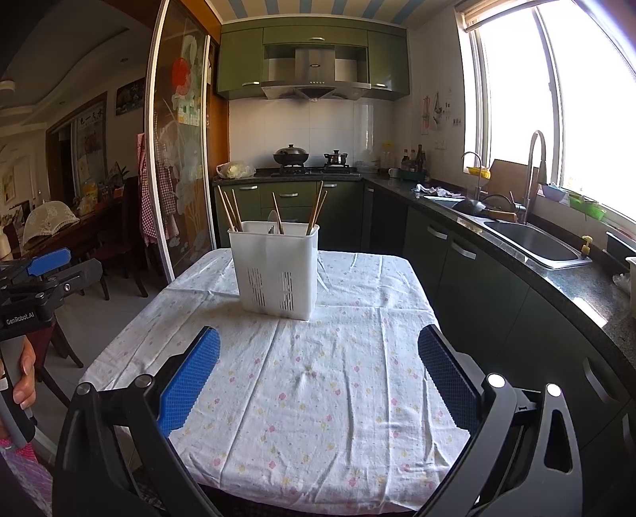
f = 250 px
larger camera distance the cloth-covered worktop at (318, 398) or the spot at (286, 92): the spot at (286, 92)
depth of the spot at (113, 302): 1562 millimetres
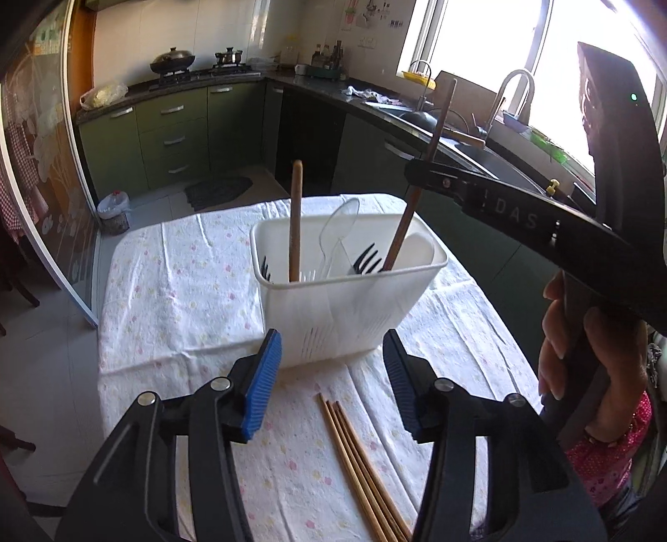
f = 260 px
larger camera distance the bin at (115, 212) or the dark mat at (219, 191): the dark mat
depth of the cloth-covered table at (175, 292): 299 millimetres
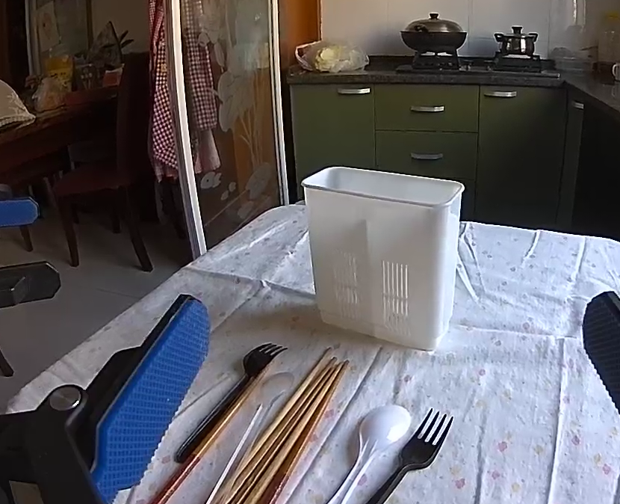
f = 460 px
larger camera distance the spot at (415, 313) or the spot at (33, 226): the spot at (33, 226)
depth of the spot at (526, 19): 2046 millimetres
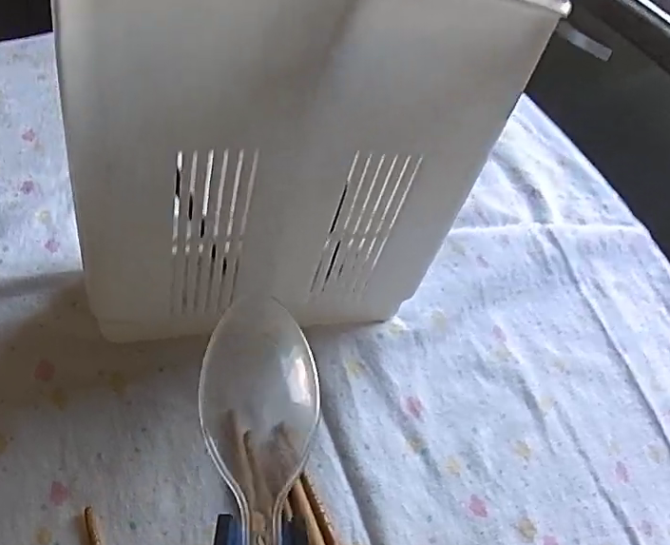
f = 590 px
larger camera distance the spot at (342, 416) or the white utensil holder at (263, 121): the spot at (342, 416)
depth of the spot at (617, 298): 329 millimetres
